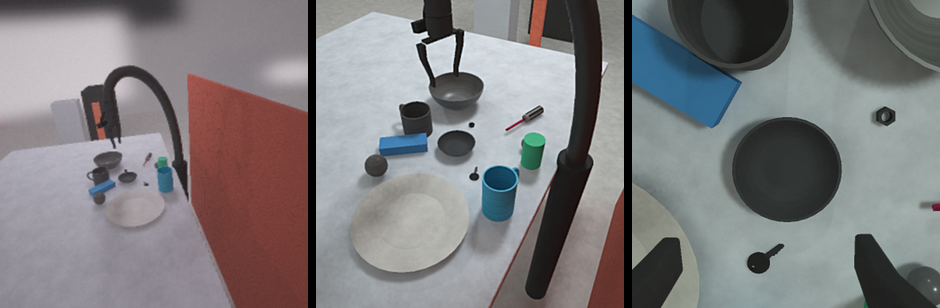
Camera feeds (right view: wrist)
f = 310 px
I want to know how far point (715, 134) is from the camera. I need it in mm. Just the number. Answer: 306
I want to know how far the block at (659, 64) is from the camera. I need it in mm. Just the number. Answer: 263
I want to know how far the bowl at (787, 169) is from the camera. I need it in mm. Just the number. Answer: 310
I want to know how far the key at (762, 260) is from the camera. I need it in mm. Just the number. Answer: 336
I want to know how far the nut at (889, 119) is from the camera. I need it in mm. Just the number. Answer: 296
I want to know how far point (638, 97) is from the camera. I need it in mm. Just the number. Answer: 298
